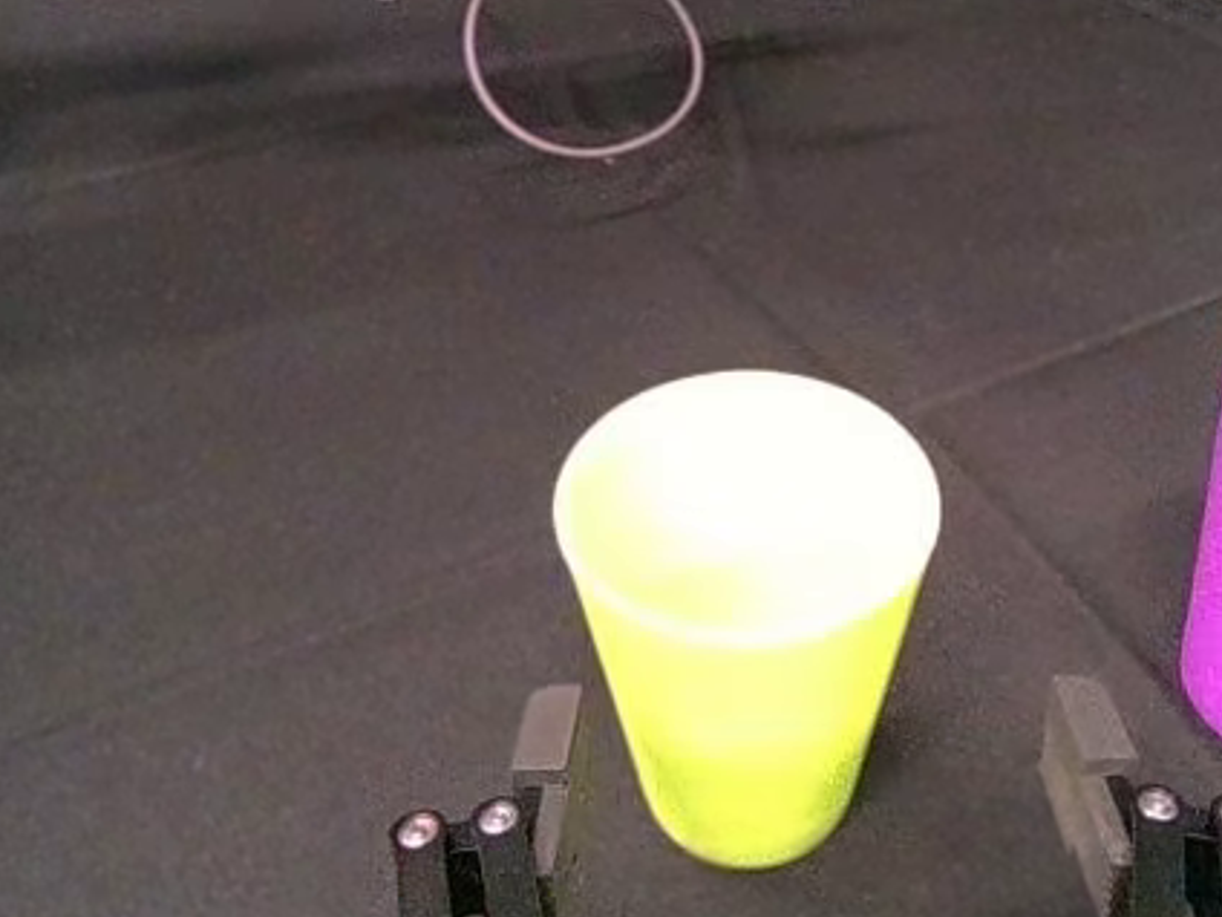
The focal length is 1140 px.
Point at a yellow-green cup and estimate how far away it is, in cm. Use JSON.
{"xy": [742, 514], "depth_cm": 21.7}
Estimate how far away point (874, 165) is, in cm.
44.9
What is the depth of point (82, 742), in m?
0.24
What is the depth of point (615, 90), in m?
0.50
